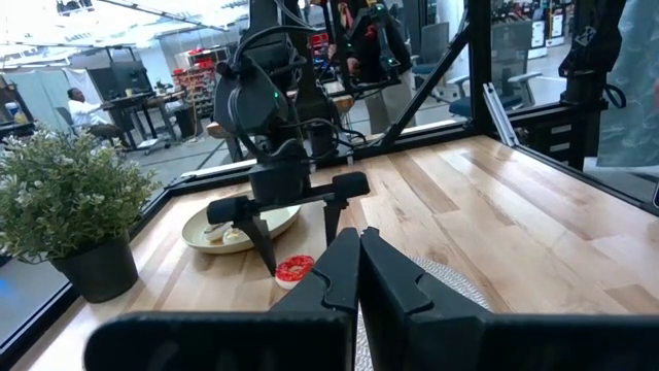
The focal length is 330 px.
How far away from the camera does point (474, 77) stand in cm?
76.0

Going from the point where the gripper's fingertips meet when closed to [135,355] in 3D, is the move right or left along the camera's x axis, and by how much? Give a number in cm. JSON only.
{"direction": "left", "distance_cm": 3.2}

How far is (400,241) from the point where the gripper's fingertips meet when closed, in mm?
340

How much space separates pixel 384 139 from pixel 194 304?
0.557 m

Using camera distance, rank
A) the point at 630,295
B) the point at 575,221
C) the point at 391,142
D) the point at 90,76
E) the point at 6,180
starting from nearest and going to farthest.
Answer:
the point at 630,295
the point at 6,180
the point at 575,221
the point at 391,142
the point at 90,76

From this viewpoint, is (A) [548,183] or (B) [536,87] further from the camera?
(B) [536,87]

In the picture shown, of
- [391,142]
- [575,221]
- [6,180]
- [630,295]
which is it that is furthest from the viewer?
[391,142]

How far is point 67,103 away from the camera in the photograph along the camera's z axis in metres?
3.678

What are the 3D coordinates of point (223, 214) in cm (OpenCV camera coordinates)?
(-12.1, 2.9, 37.3)

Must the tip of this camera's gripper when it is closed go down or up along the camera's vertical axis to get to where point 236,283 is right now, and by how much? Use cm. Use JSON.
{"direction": "down", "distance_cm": 10.1}

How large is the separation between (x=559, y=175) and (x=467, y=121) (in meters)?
0.326

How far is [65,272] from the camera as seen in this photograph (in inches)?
15.84

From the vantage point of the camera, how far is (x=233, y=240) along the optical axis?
507 millimetres

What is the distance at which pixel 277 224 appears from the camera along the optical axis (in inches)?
21.43

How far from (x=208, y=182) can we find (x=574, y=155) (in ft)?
3.025

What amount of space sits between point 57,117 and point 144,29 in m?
1.385

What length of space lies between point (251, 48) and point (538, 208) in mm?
422

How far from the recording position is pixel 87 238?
39.0 cm

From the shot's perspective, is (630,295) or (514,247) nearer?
(630,295)

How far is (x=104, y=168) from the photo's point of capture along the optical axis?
0.395 meters

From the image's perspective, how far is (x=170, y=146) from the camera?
162.08 inches

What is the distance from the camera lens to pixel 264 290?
396 millimetres

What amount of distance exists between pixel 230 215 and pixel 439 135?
579mm

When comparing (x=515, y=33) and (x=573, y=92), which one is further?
(x=515, y=33)

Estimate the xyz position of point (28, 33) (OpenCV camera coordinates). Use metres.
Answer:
(-3.231, -1.648, 3.516)

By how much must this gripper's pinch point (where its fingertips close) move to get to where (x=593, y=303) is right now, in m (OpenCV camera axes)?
(0.212, 0.078, 0.171)

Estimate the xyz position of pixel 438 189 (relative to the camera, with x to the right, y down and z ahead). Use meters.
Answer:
(0.179, 0.001, 0.563)
